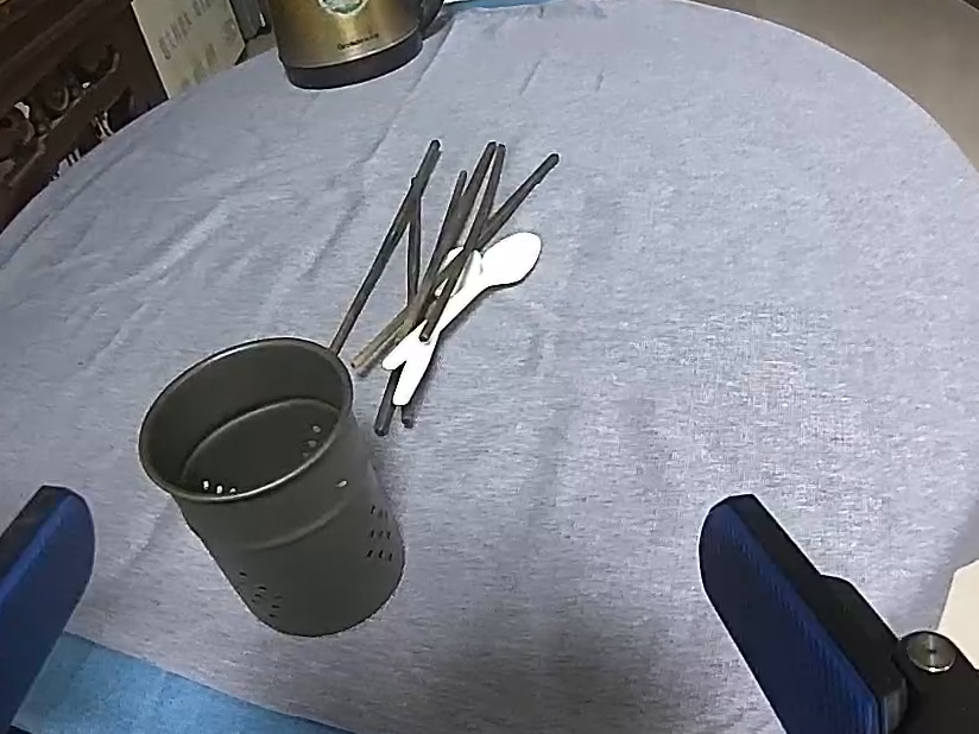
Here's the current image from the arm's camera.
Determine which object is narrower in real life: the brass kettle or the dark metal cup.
The dark metal cup.
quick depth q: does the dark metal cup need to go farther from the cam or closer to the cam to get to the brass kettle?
Farther.
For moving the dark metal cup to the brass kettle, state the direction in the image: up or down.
Up.
